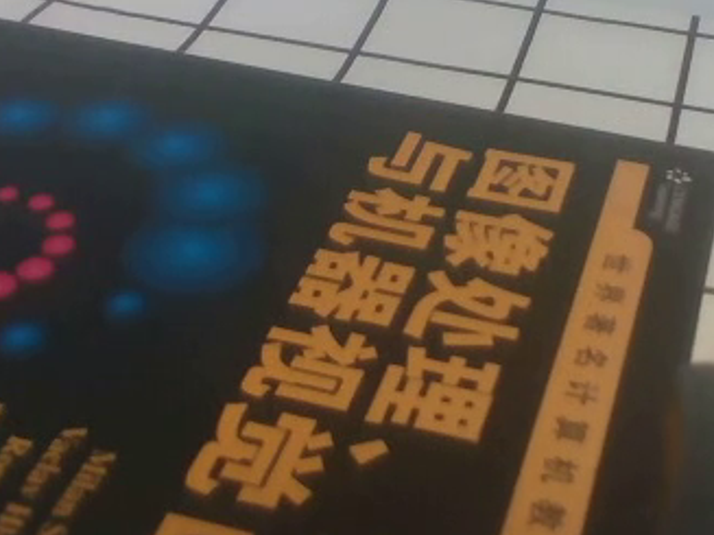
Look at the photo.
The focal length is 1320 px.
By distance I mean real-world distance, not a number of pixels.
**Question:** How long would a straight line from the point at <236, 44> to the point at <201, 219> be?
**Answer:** 0.13 m.

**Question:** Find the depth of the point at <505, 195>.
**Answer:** 0.28 m.

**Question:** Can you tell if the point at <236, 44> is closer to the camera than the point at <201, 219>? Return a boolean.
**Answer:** False

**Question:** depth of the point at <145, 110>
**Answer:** 0.31 m.

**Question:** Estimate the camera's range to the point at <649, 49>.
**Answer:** 0.40 m.

